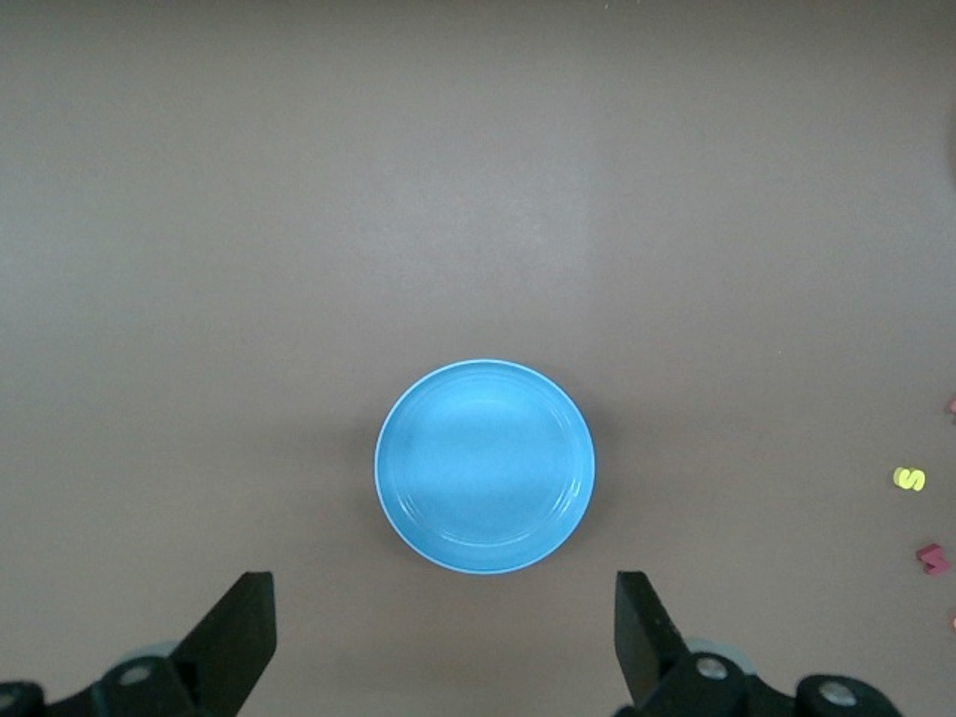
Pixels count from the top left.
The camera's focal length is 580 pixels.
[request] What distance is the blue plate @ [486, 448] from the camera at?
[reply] In camera coordinates, the blue plate @ [486, 448] has a depth of 0.536 meters.
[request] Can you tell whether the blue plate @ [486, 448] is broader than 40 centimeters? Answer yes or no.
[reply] No
